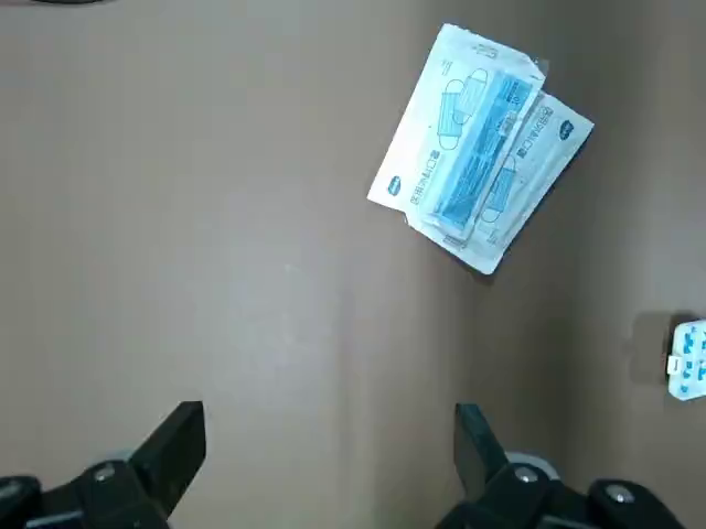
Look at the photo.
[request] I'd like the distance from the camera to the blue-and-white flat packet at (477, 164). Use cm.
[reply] The blue-and-white flat packet at (477, 164) sits about 56.6 cm away.
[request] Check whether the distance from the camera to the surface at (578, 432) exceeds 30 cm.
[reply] Yes
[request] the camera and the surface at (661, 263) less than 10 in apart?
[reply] No
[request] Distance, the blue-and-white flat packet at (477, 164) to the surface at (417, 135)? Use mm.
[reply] That's roughly 89 mm.
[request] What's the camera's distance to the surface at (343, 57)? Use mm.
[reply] Somewhere near 566 mm.
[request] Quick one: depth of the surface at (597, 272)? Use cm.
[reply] Around 60.7 cm.
